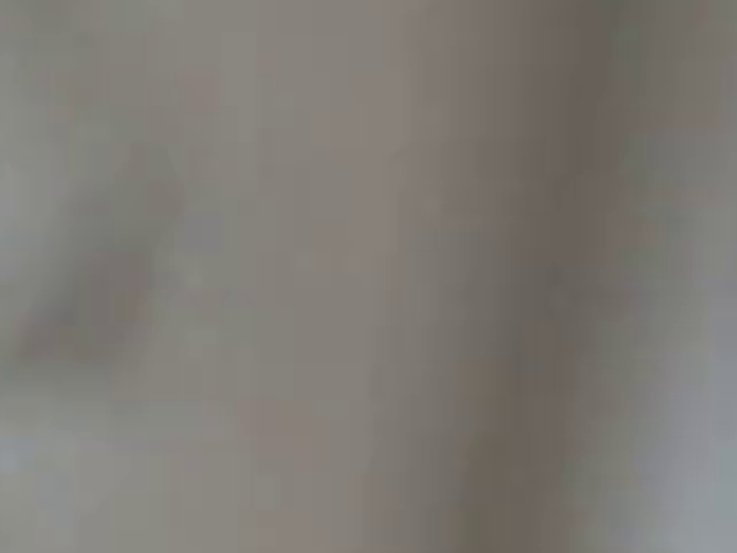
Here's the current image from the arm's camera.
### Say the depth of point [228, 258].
573 mm

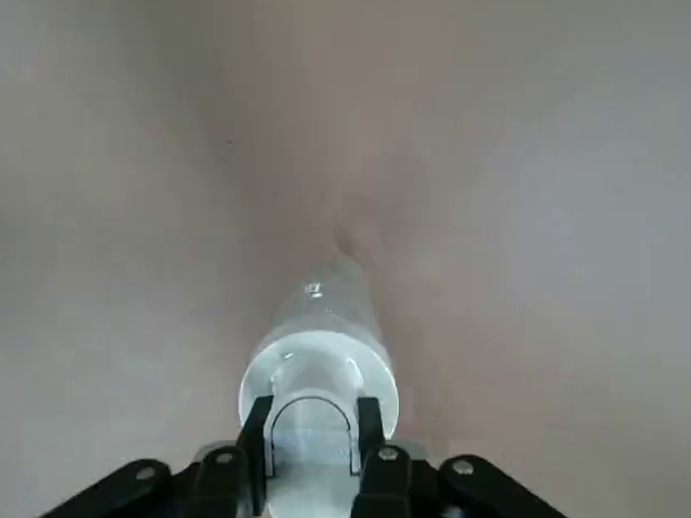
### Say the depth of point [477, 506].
91 mm

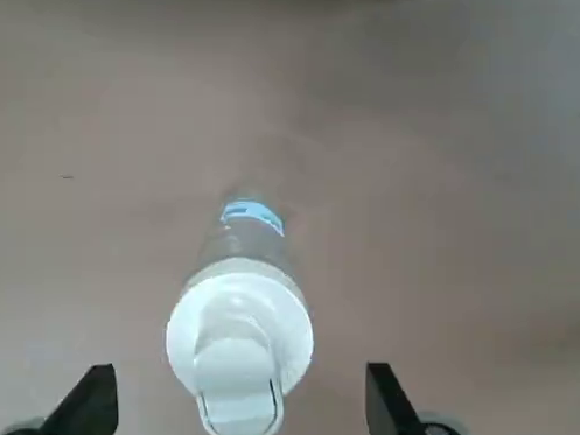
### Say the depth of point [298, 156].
387 mm

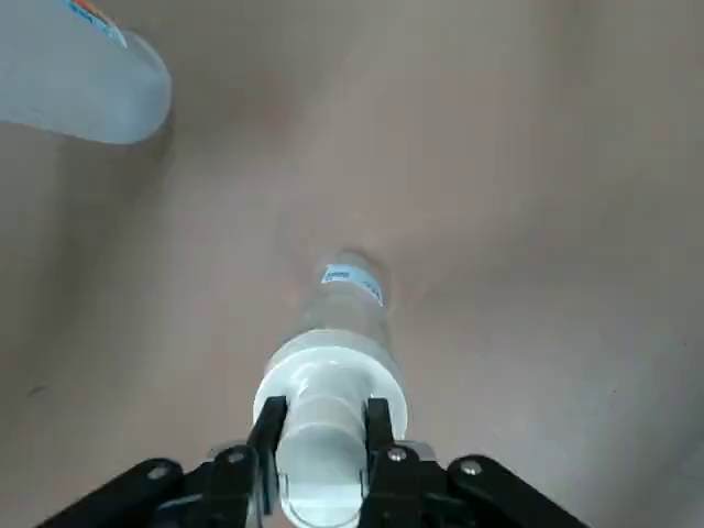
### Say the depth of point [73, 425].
394 mm

